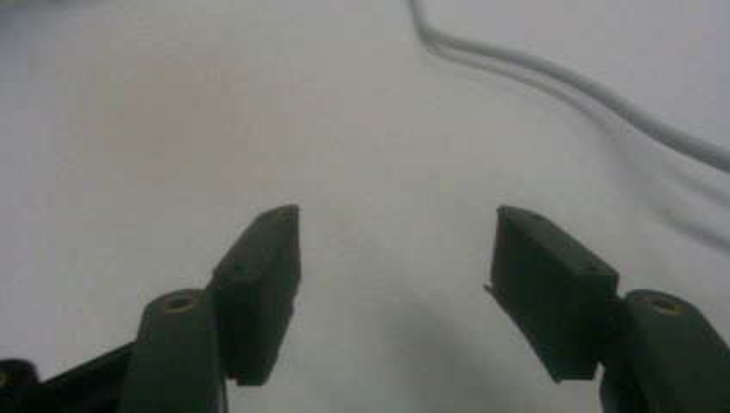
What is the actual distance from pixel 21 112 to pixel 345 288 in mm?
257

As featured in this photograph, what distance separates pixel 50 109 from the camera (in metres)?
0.252

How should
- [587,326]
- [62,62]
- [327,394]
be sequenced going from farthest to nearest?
[62,62] → [327,394] → [587,326]

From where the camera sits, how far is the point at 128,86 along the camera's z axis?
0.850 feet

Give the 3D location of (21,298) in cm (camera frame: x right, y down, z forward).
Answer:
(-16.9, 4.6, 18.4)

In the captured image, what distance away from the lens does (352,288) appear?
0.578 ft

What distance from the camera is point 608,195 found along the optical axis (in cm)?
19.4

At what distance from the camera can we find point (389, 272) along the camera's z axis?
7.06 inches

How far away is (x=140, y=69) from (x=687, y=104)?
1.171 ft

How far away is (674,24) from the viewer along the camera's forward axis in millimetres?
261

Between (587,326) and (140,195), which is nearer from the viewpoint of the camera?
(587,326)

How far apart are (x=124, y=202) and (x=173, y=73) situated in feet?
0.349

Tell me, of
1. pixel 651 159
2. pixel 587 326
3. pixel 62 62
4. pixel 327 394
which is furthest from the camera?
pixel 62 62

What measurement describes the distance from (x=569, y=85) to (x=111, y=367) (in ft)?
0.872

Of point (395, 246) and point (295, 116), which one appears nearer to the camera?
point (395, 246)

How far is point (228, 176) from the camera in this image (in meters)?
0.214

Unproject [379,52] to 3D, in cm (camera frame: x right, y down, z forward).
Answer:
(1.1, -10.8, 26.3)

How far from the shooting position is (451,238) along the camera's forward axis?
18.7 centimetres

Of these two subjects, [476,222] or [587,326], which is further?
[476,222]

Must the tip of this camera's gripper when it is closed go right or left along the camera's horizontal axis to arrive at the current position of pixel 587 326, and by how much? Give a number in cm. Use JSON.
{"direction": "right", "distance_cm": 3.7}

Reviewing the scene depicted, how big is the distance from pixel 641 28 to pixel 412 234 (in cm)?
23.1

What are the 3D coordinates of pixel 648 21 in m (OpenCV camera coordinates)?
(0.202, -0.132, 0.265)

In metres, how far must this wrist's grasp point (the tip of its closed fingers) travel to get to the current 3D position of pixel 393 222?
0.081

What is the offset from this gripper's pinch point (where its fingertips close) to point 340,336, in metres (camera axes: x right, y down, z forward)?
(-0.020, 0.051, 0.053)

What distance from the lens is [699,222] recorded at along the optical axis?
7.18 inches

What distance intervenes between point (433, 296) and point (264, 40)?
223 millimetres

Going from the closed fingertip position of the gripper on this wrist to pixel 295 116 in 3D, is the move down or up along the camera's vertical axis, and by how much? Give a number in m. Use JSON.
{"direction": "up", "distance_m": 0.063}
